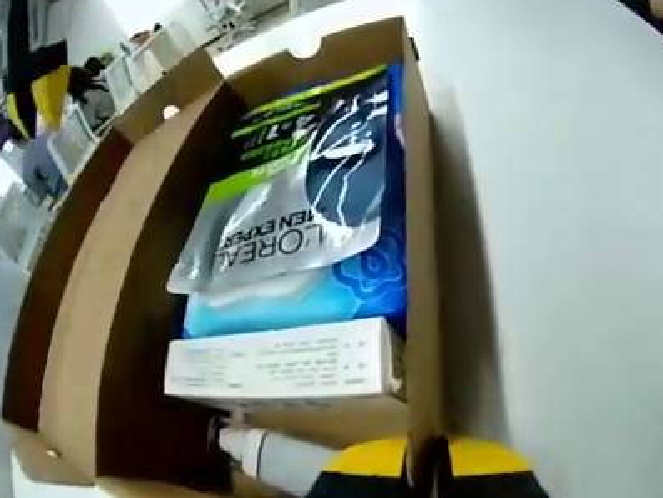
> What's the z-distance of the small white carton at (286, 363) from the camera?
approximately 126mm
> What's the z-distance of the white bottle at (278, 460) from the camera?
approximately 141mm
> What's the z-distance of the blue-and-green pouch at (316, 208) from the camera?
approximately 159mm
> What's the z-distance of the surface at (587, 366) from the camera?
approximately 128mm
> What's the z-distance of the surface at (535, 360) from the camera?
approximately 142mm
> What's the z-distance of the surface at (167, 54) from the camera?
approximately 3553mm
